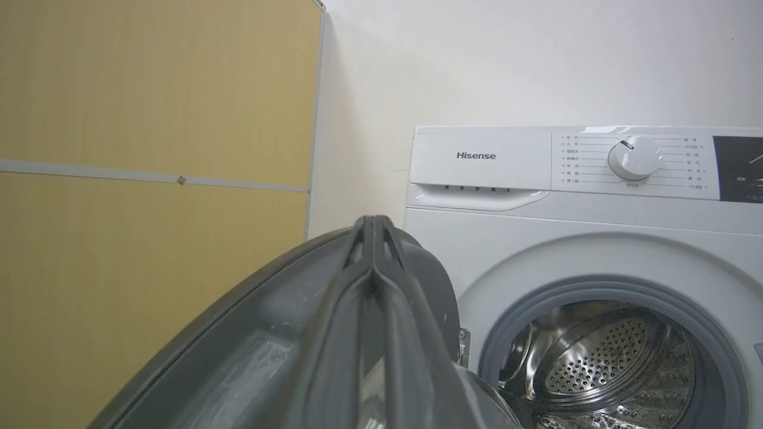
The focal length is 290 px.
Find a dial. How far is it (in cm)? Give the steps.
Location: (635, 158)
Edge pixels: (608, 158), (661, 158)
Size in the image = 661 - 608 = 53 px
Real size ≈ 6.3 cm
Depth = focal length * real size / size in the image = 290 * 6.3 / 53 = 34.5 cm
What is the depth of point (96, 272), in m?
0.523
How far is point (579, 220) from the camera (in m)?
0.392
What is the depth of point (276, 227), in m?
0.969
